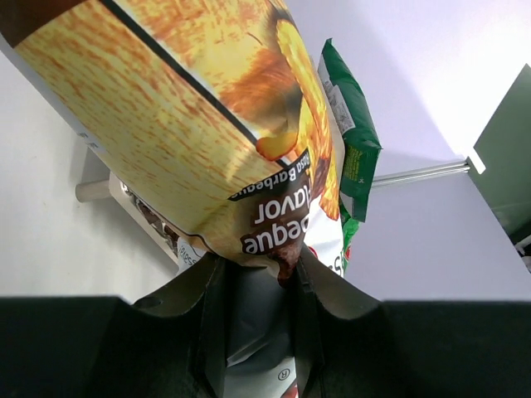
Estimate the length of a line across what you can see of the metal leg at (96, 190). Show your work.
True size ≈ 4.5 cm
Edge pixels: (75, 193), (109, 189)
Size in the image = √((109 - 75)² + (193 - 189)²) = 34 px
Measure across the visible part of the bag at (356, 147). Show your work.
True size ≈ 23.6 cm
Edge pixels: (339, 55), (367, 203)
Size in the image = √((367 - 339)² + (203 - 55)²) = 151 px
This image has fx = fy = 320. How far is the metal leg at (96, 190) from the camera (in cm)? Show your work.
Distance from the camera = focal length × true size / size in the image = 320 × 4.5 / 34 = 42.4 cm
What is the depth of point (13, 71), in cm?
34.0
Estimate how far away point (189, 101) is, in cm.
8.0
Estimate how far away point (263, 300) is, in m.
0.108
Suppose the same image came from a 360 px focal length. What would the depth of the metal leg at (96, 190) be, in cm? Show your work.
Distance from the camera = focal length × true size / size in the image = 360 × 4.5 / 34 = 47.6 cm
